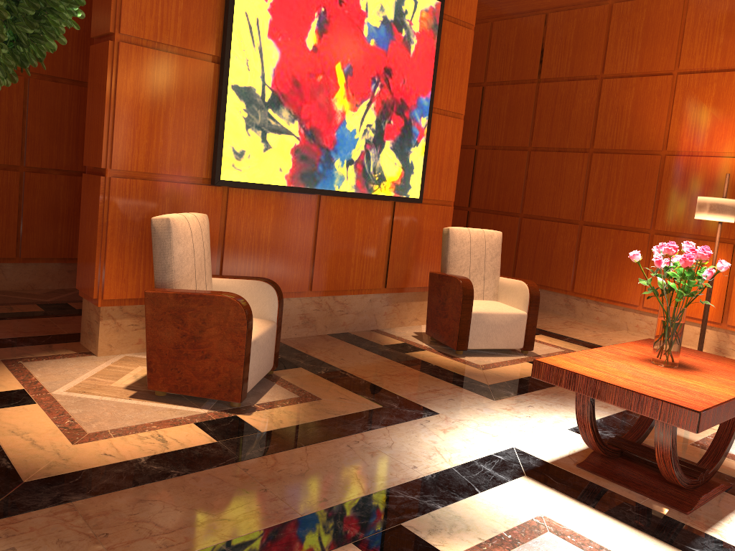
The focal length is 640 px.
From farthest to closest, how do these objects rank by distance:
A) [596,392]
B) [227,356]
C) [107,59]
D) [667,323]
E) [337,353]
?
[337,353] > [107,59] > [227,356] > [667,323] > [596,392]

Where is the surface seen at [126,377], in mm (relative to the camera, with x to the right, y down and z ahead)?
(-1384, 730, 3654)

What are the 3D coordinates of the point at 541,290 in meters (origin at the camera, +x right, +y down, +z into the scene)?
(2.06, 0.48, 7.51)

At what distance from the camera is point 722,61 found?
19.7 feet

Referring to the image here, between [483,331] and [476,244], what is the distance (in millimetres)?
800

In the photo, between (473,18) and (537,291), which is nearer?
(537,291)

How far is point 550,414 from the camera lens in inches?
149

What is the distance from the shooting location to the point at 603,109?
22.7 feet

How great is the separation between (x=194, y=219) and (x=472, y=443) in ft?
6.45

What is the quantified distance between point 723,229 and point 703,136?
92 centimetres

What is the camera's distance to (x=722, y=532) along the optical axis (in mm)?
2550

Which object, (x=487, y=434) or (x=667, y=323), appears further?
(x=487, y=434)

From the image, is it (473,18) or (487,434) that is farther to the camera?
(473,18)

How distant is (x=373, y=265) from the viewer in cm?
536

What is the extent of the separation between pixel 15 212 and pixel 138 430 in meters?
3.42

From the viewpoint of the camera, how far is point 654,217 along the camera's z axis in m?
6.50

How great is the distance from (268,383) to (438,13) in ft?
11.2

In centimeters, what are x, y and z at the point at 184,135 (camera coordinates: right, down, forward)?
(-118, -74, 410)

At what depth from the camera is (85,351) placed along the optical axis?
4.04 meters

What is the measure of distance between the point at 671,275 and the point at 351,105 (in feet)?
9.14

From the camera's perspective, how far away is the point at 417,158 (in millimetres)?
5431

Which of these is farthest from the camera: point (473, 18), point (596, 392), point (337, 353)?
point (473, 18)

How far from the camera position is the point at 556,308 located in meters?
7.36
